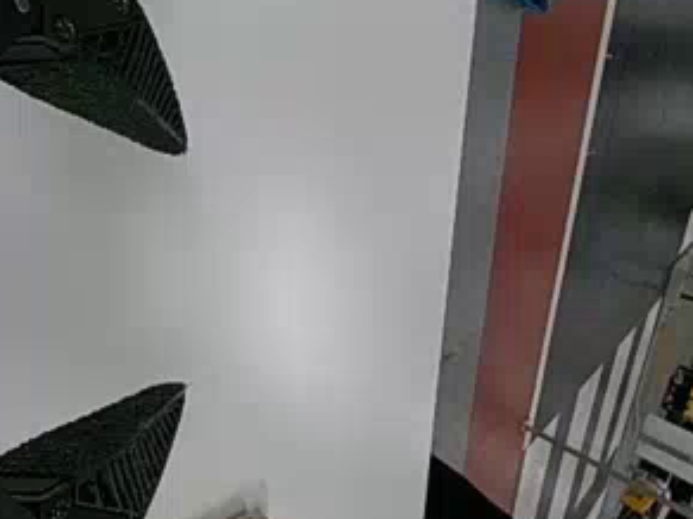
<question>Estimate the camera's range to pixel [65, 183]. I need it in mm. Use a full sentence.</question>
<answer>From the lens, pixel [65, 183] is about 236 mm away.</answer>
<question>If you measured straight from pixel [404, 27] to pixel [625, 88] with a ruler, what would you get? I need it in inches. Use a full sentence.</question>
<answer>The 3D distance between pixel [404, 27] and pixel [625, 88] comes to 123.3 in.</answer>
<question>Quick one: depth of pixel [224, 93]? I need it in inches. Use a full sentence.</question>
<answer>Pixel [224, 93] has a depth from the camera of 10.8 in.</answer>
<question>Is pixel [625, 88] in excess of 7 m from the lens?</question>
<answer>No.</answer>
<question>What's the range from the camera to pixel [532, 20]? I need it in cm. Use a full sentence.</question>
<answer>Looking through the camera, pixel [532, 20] is about 198.0 cm away.</answer>
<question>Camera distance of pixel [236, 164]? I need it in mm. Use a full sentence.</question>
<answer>Measured from the camera, pixel [236, 164] is 293 mm away.</answer>
